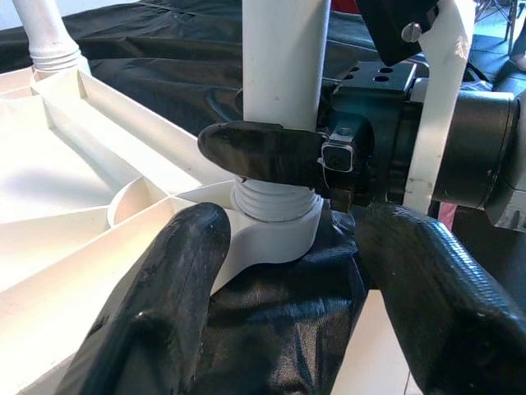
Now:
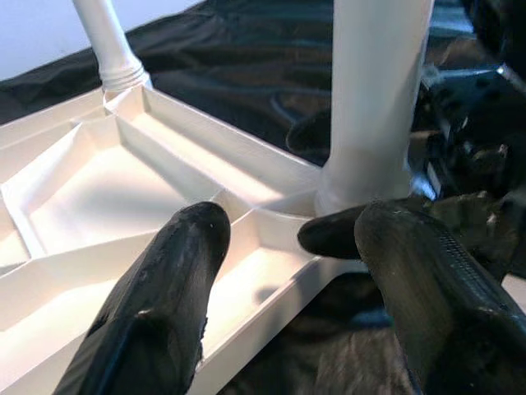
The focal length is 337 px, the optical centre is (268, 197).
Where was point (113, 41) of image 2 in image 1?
[46, 20]
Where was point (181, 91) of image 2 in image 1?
[119, 80]
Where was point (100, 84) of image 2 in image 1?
[31, 63]
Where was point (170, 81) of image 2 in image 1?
[111, 68]
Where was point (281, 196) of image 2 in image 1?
[198, 187]
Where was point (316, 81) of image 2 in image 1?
hidden
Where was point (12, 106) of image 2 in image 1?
out of view
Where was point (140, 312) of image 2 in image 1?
on the gripper
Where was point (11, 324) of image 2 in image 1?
out of view
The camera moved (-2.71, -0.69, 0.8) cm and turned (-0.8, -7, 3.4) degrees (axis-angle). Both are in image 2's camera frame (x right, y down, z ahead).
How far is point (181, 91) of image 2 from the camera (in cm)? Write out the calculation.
Same point in image 1: (119, 80)
Lens distortion: small
Without the rotation = (119, 80) rotated by (0.8, 7, -3.4) degrees = (159, 88)
Parallax in x = 159 - 181 = -22 px
Pixels from centre = 159 - 268 = -109 px
Depth = (focal length * move right - pixels from centre * move ahead) / parallax = (337 * (-2.71) - (-109) * 0.8) / (-22) = (-913.27 - (-87.2)) / (-22) = -826.07 / (-22) = 37.5 cm
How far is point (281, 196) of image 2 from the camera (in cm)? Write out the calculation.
Same point in image 1: (198, 187)
Lens distortion: small
Without the rotation = (198, 187) rotated by (0.8, 7, -3.4) degrees = (239, 185)
Parallax in x = 239 - 281 = -42 px
Pixels from centre = 239 - 268 = -29 px
Depth = (focal length * move right - pixels from centre * move ahead) / parallax = (337 * (-2.71) - (-29) * 0.8) / (-42) = (-913.27 - (-23.2)) / (-42) = -890.07 / (-42) = 21.2 cm
